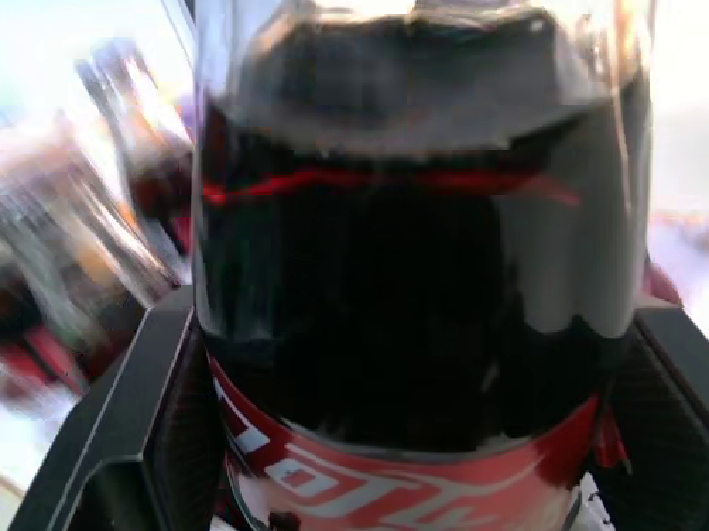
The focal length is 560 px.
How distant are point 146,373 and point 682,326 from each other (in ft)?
0.214

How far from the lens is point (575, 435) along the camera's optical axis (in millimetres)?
65

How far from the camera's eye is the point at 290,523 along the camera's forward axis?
0.066m

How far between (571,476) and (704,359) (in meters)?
0.020

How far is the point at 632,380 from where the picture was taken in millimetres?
70

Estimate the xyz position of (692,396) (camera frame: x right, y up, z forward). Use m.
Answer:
(0.037, -0.014, 0.063)

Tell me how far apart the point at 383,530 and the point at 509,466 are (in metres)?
0.015

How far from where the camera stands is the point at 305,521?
0.213 ft

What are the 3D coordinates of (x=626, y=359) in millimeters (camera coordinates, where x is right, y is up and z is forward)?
(32, -11, 69)

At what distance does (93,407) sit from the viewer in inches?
2.33

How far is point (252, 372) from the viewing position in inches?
2.29

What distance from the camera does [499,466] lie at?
59mm

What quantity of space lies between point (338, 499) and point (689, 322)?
4.9 centimetres

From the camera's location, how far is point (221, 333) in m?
0.060

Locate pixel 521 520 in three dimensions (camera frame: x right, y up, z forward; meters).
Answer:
(0.019, -0.029, 0.065)

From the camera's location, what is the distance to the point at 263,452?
62 mm
